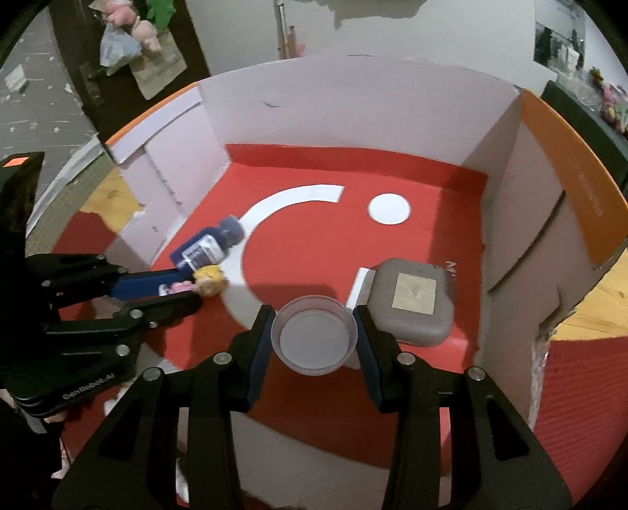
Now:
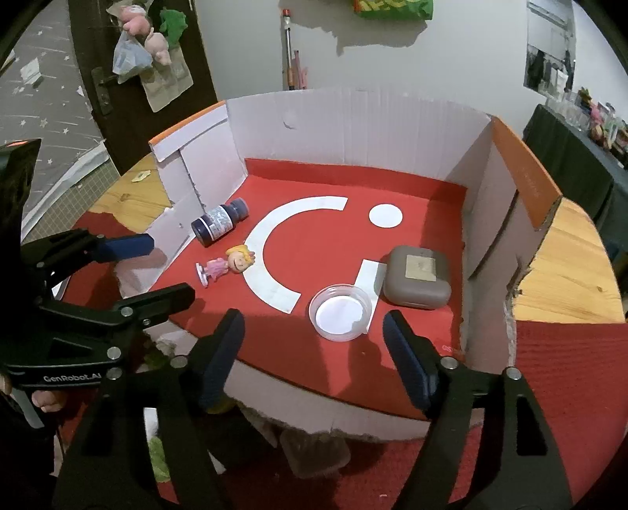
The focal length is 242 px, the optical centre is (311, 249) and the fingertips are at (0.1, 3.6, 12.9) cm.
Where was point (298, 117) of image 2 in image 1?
[282, 93]
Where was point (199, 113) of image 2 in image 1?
[166, 101]
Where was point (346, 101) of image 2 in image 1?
[338, 71]
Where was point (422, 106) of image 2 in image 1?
[431, 74]
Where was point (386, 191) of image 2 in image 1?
[390, 178]
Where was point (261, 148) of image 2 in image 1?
[242, 131]
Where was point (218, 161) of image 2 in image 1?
[194, 151]
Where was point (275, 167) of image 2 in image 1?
[260, 152]
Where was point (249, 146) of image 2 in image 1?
[228, 131]
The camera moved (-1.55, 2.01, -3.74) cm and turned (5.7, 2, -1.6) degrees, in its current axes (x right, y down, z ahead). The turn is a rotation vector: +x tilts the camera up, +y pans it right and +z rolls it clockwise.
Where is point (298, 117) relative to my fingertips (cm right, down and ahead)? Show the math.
In image 1: (282, 93)
Lens distortion: too large to triangulate
Depth: about 22.0 cm
Right of the camera: about -1.4 cm
Down from the camera: about -13.6 cm
Offset = (right, down, depth) - fingertips = (-1.4, -13.6, 22.0) - (0.1, 3.6, 12.9) = (-1.5, -17.2, 9.1) cm
Is that point where the fingertips would close? no
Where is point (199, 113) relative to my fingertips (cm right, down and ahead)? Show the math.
In image 1: (166, 101)
Lens distortion: too large to triangulate
Depth: about 19.9 cm
Right of the camera: about -11.4 cm
Down from the camera: about -13.9 cm
Offset = (right, down, depth) - fingertips = (-11.4, -13.9, 19.9) - (0.1, 3.6, 12.9) = (-11.5, -17.5, 7.0) cm
Is that point where the fingertips would close? no
